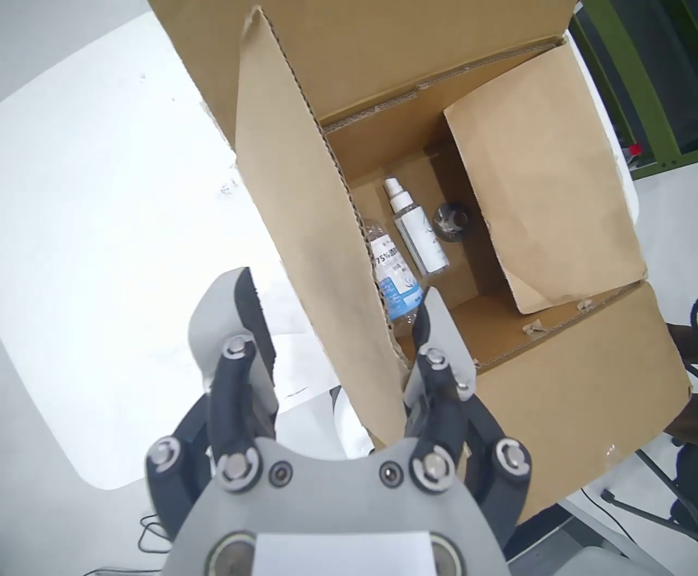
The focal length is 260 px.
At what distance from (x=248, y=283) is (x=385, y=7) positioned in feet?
0.58

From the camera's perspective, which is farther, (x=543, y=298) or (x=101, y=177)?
(x=101, y=177)

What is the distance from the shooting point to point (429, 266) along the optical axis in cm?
32.5

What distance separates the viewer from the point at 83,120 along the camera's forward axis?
32.1 centimetres

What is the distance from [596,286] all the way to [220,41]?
327 mm

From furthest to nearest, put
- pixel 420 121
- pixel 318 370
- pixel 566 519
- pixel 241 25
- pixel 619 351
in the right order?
pixel 566 519
pixel 318 370
pixel 420 121
pixel 619 351
pixel 241 25

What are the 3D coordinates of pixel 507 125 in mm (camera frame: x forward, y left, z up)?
(223, -151, 147)

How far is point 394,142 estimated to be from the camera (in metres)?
0.28

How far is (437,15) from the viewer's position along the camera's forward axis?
0.15 metres

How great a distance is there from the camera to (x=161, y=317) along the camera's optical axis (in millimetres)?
344

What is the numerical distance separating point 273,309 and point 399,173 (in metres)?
0.24

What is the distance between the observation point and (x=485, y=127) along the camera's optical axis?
233mm

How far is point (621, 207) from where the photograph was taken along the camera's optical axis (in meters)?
0.20

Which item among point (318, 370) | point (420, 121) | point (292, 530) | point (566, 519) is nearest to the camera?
point (292, 530)

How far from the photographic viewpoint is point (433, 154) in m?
0.34

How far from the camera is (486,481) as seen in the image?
6.6 cm

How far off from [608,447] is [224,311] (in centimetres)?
31.4

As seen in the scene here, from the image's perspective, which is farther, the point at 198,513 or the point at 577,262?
the point at 577,262

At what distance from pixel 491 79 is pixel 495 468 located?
0.963 ft

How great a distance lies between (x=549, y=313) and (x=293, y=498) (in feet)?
0.91

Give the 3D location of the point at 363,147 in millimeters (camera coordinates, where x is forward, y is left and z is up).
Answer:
(258, -25, 143)

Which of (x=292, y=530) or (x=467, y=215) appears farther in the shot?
(x=467, y=215)

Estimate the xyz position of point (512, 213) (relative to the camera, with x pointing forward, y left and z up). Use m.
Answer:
(0.242, -0.165, 0.073)
